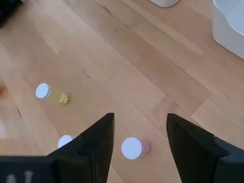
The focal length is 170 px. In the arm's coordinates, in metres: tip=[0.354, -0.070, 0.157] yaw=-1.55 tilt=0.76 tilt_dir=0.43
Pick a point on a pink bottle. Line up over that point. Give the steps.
Pink bottle: pixel (132, 148)
Spot straight below the gripper: (170, 139)
Offset right in the picture ≈ -0.039 m
Offset up in the picture ≈ -0.014 m
Picture right, in the arm's axes = (cos(yaw), sin(yaw)) = (cos(-1.55), sin(-1.55)) = (0.021, -1.000)
Picture up, in the arm's axes = (-sin(yaw), cos(yaw)) = (1.000, 0.021)
Move = offset right * picture right + offset up * picture up = -0.039 * (0.021, -1.000) + (-0.014) * (1.000, 0.021) = (-0.015, 0.039) m
Target = tip + move = (0.354, -0.070) + (-0.015, 0.039) = (0.339, -0.031) m
Distance to move = sqrt((-0.015)^2 + 0.039^2) = 0.042 m
Lined up before moving (within 0.02 m)? 0.042 >= 0.02, so no
